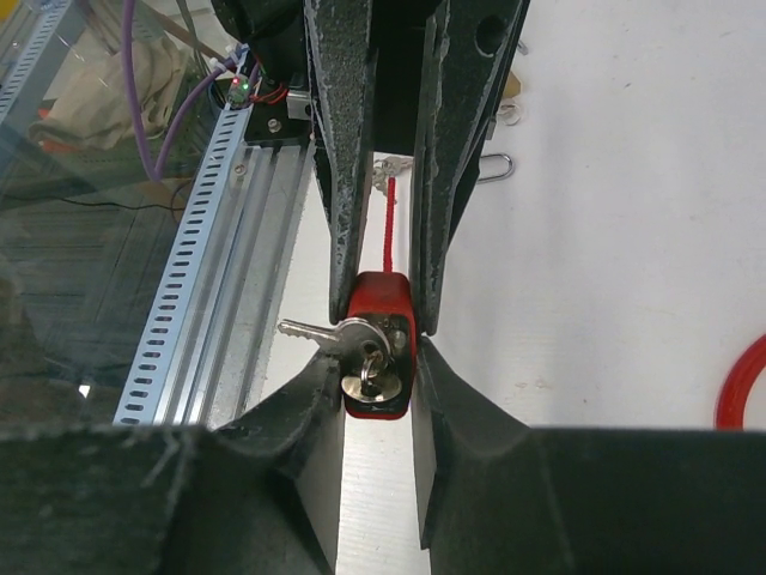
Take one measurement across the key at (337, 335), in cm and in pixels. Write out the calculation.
Actual size: about 1.1 cm
Opposite edges: (328, 354), (346, 319)
Size in the image = sqrt((346 - 328)^2 + (354 - 319)^2) = 39 px
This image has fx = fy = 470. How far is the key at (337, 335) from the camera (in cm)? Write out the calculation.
Depth = focal length * actual size / size in the image = 470 * 1.1 / 39 = 13.3 cm
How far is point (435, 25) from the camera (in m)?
0.127
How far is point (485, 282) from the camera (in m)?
0.346
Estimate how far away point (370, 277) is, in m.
0.139
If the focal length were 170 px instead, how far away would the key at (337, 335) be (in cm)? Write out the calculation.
Depth = focal length * actual size / size in the image = 170 * 1.1 / 39 = 4.8 cm
